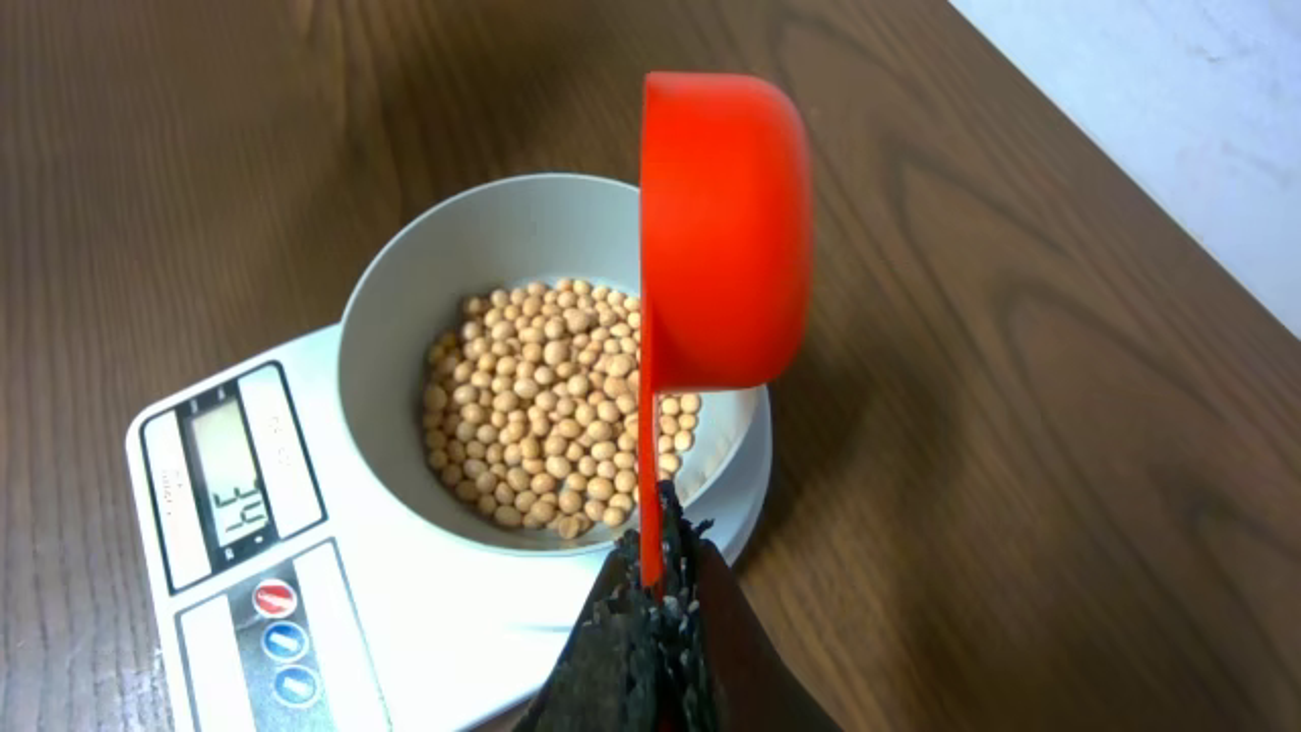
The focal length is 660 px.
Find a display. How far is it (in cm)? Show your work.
Pixel: (224, 454)
Edges: (204, 479), (255, 466)
Size in the image = √((255 - 204)² + (479 - 466)²) = 53 px
True size ≈ 1.9 cm
Depth = focal length · true size / size in the image = 660 · 1.9 / 53 = 23.7 cm
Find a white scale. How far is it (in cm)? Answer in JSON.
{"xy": [346, 623], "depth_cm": 20.9}
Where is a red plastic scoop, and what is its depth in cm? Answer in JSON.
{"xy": [724, 153], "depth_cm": 10.3}
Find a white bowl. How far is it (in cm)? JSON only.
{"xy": [535, 226], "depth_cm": 22.2}
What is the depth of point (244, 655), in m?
0.207
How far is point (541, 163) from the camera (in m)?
0.324
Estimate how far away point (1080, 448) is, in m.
0.271
